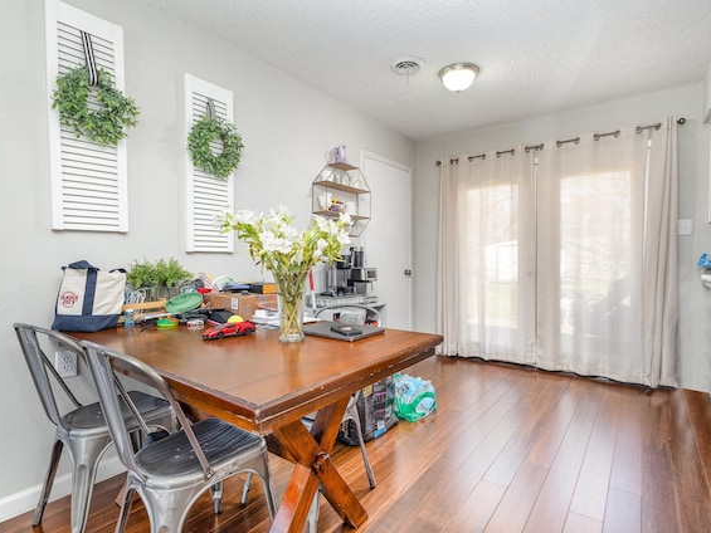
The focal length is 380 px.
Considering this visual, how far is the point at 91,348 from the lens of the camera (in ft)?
3.53

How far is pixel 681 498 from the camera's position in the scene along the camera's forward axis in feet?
5.54

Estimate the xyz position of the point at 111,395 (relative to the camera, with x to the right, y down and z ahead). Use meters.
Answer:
(-0.70, 0.37, 1.12)

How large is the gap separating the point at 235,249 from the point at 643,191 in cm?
334

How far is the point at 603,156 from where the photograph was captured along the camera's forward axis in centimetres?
331

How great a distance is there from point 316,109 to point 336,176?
22.5 inches

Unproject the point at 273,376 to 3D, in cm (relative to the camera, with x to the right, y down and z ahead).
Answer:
(-22, 30, 105)

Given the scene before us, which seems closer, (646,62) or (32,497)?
(32,497)

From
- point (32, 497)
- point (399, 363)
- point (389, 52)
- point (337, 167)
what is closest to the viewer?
point (399, 363)

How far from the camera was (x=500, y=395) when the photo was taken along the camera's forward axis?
3001 millimetres

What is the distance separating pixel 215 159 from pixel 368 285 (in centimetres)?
191

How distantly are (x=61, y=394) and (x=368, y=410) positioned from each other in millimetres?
1574

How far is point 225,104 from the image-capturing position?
2.47 meters

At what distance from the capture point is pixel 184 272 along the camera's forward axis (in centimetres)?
214

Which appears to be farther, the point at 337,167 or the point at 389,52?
the point at 337,167

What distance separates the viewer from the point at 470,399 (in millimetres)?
2932

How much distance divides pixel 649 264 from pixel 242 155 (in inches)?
132

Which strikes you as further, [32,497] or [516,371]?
[516,371]

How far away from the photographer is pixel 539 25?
2.24m

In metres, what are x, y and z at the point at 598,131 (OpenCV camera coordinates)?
(2.25, -1.25, 3.41)

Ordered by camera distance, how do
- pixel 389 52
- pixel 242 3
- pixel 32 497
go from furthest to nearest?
1. pixel 389 52
2. pixel 242 3
3. pixel 32 497

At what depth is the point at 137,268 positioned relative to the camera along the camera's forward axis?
1942 millimetres

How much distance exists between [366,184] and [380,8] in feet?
5.71
